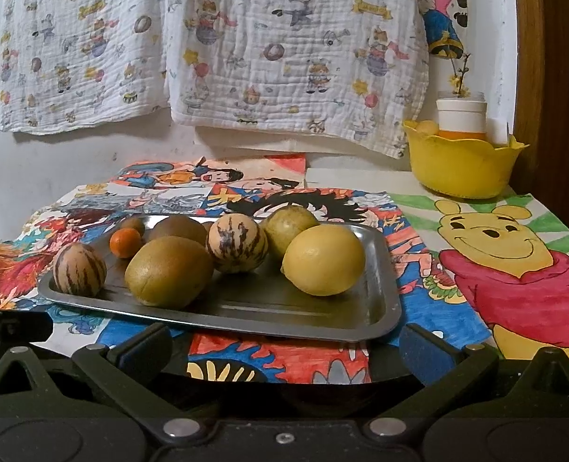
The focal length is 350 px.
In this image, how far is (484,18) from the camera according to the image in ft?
1.658

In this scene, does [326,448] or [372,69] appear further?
[372,69]

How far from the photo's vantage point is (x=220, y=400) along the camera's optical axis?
0.610 feet

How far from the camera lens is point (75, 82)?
0.618 metres

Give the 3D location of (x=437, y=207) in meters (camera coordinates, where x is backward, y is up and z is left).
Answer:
(-0.472, 0.035, -0.220)

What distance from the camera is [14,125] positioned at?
659 mm

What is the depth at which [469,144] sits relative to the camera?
42.0 centimetres

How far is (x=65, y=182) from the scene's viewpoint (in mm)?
731

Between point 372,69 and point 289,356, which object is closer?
point 289,356

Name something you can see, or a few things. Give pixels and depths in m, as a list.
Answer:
- yellow bowl (462, 167): 0.451 m
- lemon (323, 259): 0.252 m
- metal tray (375, 308): 0.246 m
- striped melon (79, 270): 0.248 m
- yellow-green pear (169, 271): 0.228 m

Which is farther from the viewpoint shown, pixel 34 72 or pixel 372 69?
pixel 34 72

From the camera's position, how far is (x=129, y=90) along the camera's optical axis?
0.597 meters

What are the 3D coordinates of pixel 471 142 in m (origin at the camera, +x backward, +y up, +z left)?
(-0.417, 0.121, -0.252)

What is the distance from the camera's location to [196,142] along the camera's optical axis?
643mm

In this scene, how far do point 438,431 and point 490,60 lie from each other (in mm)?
716

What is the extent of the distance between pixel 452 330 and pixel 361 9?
0.547 metres

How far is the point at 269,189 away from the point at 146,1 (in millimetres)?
447

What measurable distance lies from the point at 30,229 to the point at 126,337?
0.301m
